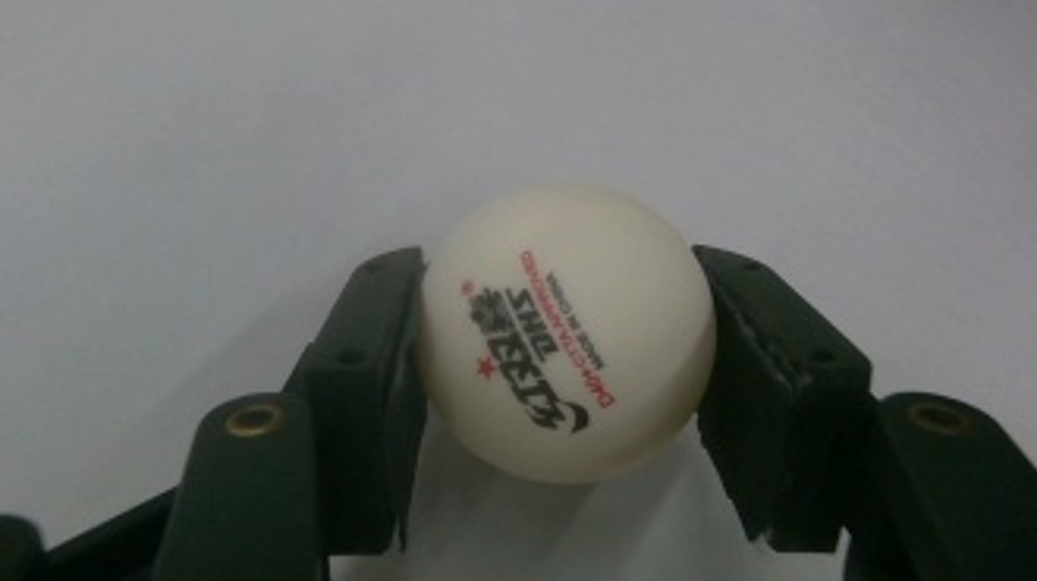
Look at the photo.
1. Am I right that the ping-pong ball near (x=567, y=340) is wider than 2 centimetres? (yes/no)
Yes
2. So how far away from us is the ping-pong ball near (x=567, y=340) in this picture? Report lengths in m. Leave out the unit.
0.064
